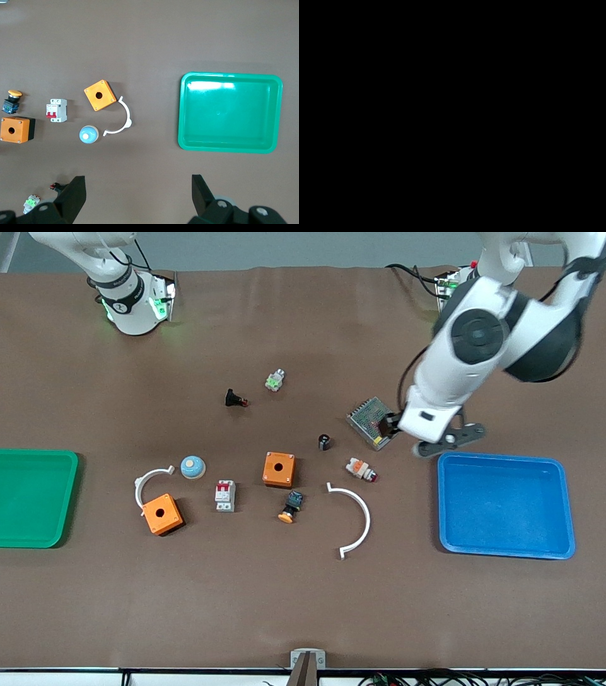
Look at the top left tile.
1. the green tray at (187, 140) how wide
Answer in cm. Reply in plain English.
Side to side, the width of the green tray at (187, 140) is about 33.2 cm.
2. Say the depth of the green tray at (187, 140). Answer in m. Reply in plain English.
The green tray at (187, 140) lies at roughly 0.633 m from the camera.
